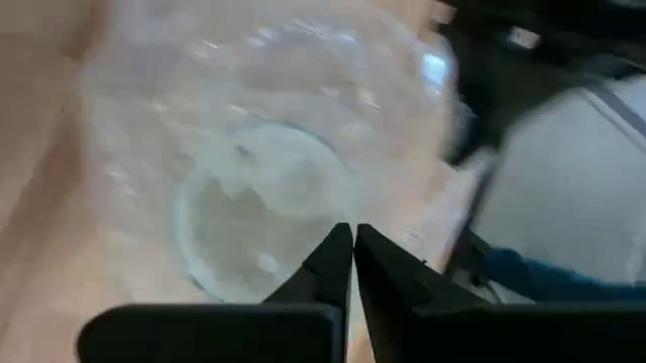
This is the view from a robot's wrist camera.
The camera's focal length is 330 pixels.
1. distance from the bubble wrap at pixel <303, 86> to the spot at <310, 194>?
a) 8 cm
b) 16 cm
a)
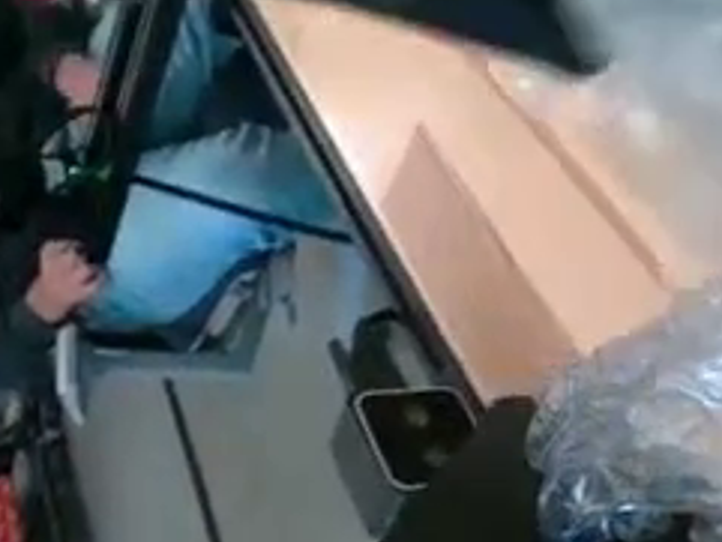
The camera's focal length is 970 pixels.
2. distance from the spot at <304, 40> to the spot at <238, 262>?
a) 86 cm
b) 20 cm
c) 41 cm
a)
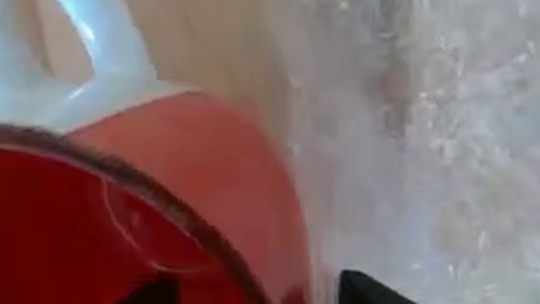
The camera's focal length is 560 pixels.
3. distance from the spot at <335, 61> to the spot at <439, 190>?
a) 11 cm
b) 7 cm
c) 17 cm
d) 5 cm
d)
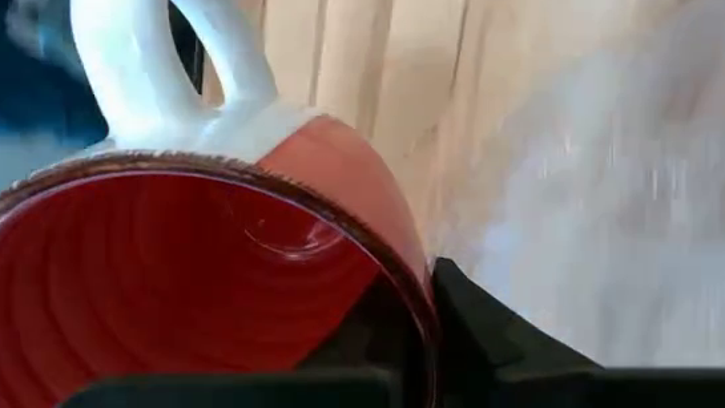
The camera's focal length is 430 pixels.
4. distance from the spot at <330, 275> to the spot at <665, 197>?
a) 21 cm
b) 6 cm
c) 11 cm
a)
